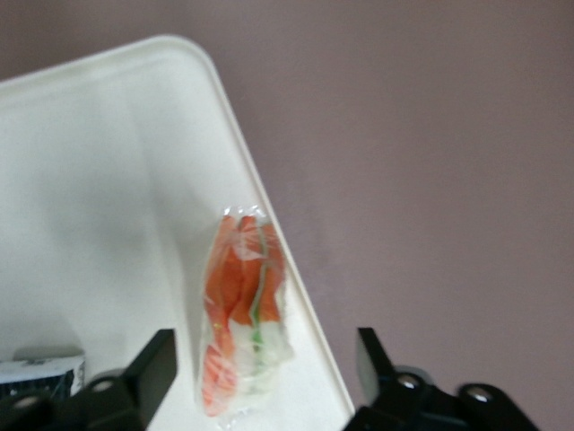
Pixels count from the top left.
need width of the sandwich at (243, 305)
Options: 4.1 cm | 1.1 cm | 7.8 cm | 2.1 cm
4.1 cm
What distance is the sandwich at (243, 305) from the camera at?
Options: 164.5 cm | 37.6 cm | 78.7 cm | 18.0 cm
18.0 cm
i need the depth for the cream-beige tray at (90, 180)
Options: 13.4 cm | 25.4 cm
25.4 cm
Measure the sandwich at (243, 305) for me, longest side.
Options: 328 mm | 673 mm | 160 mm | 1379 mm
160 mm
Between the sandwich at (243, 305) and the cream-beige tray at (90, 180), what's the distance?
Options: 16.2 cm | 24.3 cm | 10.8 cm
16.2 cm
